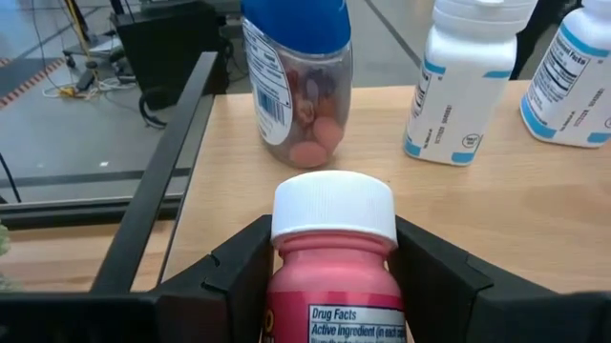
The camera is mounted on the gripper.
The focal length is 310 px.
(1) Which vertical direction in the frame gets the white cap near [333, 204] over to the blue-capped bottle?
Solution: up
(2) would the white cap near [333, 204] travel farther from the camera or closer to it on its way to the blue-capped bottle?
Solution: farther
(3) Would the blue-capped bottle have to move left to line up with the gripper? Answer yes or no.
Solution: no
